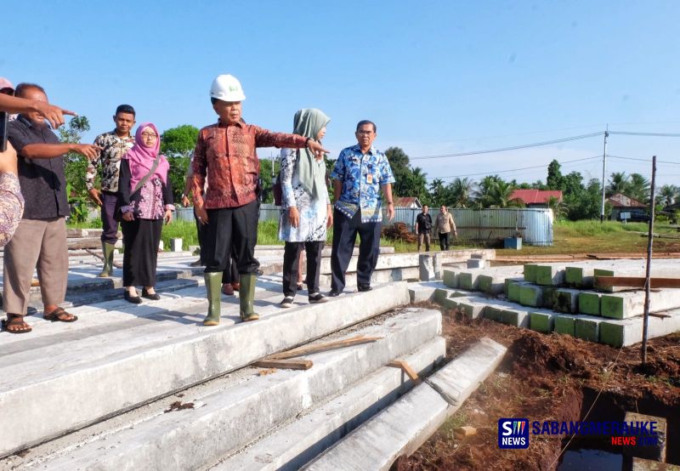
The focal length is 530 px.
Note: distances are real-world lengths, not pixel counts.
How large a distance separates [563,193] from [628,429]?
68315 millimetres

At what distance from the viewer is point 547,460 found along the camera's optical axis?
3.66 metres

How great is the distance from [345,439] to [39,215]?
249cm

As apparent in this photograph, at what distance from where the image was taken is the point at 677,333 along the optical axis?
612 cm

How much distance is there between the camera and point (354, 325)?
479 centimetres

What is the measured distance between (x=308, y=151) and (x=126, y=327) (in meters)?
2.05

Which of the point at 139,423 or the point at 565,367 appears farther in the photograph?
the point at 565,367

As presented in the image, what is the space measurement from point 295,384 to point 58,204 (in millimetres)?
2081

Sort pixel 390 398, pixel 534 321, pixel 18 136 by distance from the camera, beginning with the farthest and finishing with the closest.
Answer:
1. pixel 534 321
2. pixel 390 398
3. pixel 18 136

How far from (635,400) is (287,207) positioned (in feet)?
11.3

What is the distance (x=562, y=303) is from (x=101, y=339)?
16.9 feet

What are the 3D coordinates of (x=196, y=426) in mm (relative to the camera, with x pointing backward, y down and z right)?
(-2572, 924, -693)

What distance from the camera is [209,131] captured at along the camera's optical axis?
382 cm

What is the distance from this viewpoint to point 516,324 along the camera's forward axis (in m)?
6.28

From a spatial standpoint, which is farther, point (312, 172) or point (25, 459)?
point (312, 172)

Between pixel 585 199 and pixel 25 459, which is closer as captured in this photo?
pixel 25 459

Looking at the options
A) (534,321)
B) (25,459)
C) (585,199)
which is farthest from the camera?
(585,199)

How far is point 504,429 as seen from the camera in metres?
3.82

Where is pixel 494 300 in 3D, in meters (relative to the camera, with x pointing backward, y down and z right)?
(-7.11, 0.87, 2.06)

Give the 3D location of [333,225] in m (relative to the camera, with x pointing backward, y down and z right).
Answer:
(-5.14, -0.09, -0.06)

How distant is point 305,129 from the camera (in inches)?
175

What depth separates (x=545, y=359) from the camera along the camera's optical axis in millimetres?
5215

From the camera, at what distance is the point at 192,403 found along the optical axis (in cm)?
284
